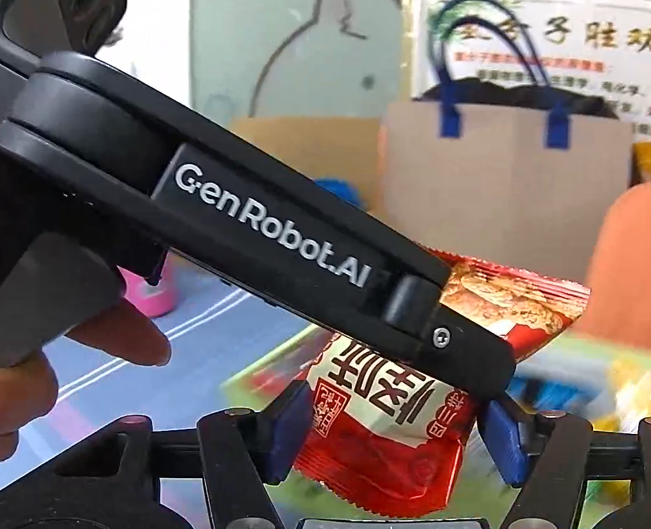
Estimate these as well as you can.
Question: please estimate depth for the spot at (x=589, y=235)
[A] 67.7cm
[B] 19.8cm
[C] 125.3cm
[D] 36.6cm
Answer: A

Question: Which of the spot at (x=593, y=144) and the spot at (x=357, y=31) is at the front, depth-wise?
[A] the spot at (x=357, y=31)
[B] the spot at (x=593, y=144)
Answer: B

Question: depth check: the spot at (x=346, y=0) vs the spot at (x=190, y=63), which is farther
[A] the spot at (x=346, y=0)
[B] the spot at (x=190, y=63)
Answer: B

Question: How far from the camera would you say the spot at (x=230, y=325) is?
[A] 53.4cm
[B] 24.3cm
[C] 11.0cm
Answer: A

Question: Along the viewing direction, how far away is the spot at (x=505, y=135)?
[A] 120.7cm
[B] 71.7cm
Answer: B

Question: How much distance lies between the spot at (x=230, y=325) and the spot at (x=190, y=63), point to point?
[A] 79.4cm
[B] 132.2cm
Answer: B

